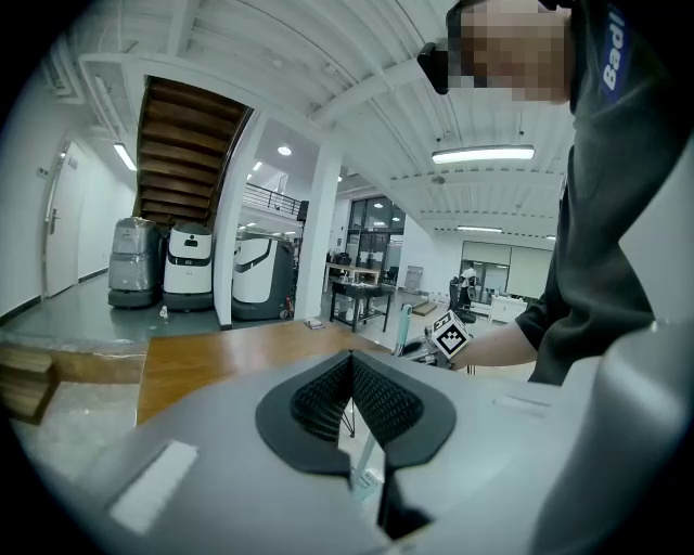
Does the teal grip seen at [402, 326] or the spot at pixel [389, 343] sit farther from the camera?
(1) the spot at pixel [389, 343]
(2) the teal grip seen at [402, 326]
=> (1) the spot at pixel [389, 343]
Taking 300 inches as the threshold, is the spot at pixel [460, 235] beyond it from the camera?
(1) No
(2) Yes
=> (1) No
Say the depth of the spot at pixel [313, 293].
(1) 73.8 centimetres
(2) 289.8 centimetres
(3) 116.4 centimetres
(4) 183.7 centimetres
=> (4) 183.7 centimetres
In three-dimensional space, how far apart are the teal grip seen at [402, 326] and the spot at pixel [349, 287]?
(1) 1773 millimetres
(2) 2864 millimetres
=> (1) 1773 millimetres
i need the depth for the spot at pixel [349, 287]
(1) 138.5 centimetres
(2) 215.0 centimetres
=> (2) 215.0 centimetres
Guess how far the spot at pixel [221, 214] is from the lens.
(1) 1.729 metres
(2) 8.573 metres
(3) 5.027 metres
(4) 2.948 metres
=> (1) 1.729 metres
